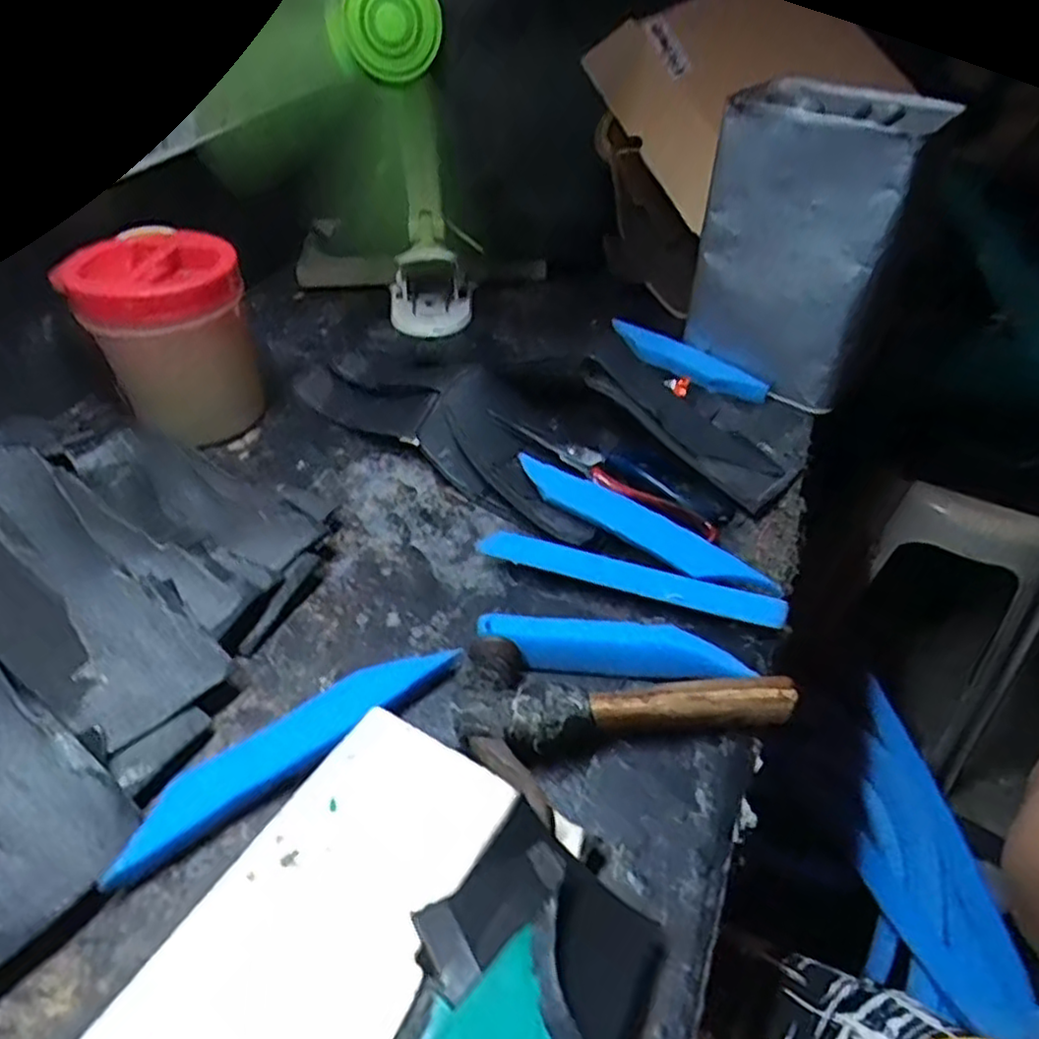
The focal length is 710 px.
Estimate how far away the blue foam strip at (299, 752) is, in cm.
38.8
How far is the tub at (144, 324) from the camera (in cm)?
56.5
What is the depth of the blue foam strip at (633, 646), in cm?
42.8
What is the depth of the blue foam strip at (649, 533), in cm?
48.4
